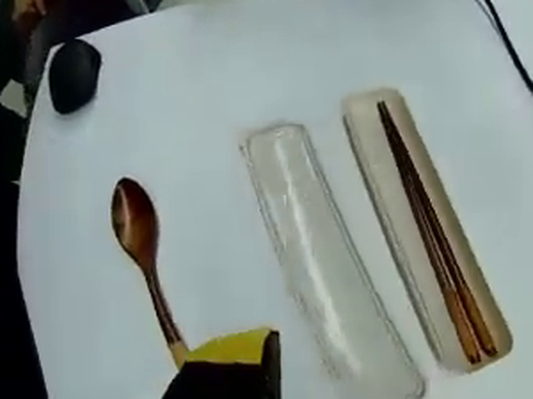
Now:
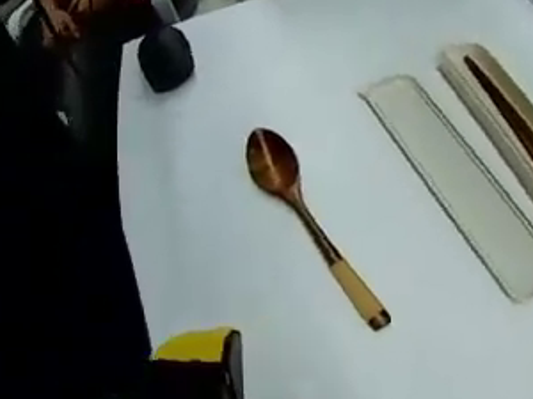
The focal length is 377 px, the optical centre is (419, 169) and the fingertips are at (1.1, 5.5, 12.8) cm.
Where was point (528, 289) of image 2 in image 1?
out of view
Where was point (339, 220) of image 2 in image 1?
[186, 297]
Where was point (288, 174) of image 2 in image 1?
[146, 236]
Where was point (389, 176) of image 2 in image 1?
[247, 254]
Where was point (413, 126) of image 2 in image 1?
[286, 195]
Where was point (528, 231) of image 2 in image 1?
[394, 343]
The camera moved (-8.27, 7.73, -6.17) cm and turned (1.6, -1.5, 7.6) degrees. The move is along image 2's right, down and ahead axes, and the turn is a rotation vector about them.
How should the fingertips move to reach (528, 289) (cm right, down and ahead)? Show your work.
In image 1: out of view, so can't triangulate
Estimated depth ≈ 27.1 cm
Right of the camera ≈ 8.3 cm
Down from the camera ≈ 9.3 cm
Offset = (right, down, depth) - fingertips = (8.3, 9.3, 27.1) - (1.1, 5.5, 12.8) = (7.2, 3.8, 14.3) cm
Would the fingertips close on that exact spot? no
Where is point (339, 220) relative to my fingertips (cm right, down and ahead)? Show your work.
In image 1: (186, 297)
Lens distortion: too large to triangulate
Estimated depth ≈ 28.0 cm
Right of the camera ≈ -6.1 cm
Down from the camera ≈ 3.9 cm
Offset = (right, down, depth) - fingertips = (-6.1, 3.9, 28.0) - (1.1, 5.5, 12.8) = (-7.2, -1.6, 15.2) cm
Would the fingertips close on that exact spot? no
